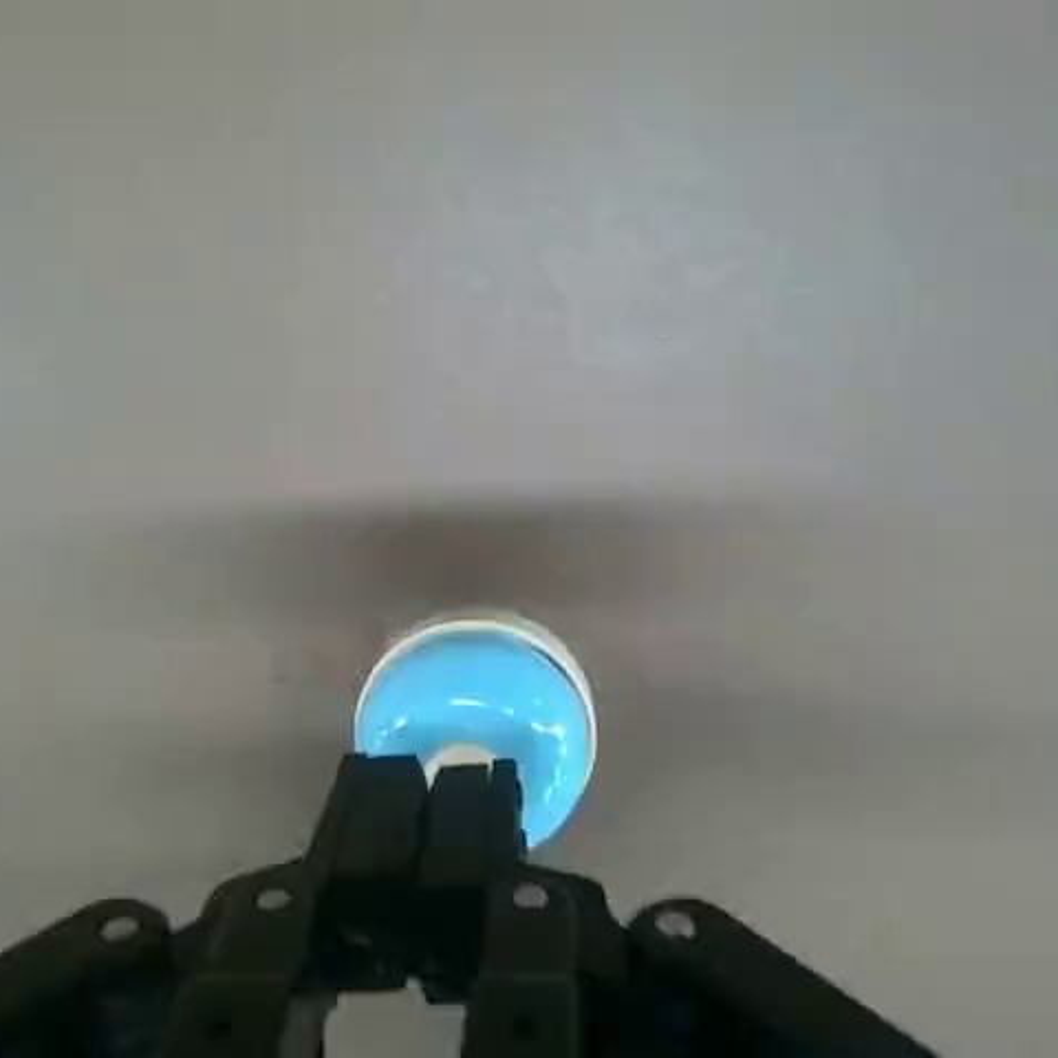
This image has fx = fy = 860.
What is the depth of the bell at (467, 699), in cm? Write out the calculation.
Physical span ≈ 5.9 cm
Edge pixels: (384, 654), (591, 767)
Span in the image = sqrt((591 - 384)^2 + (767 - 654)^2) = 236 px
Depth = focal length * physical span / span in the image = 860 * 5.9 / 236 = 21.5 cm
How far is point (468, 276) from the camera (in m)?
0.21
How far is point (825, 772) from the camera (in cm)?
22.6
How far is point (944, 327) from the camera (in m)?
0.21
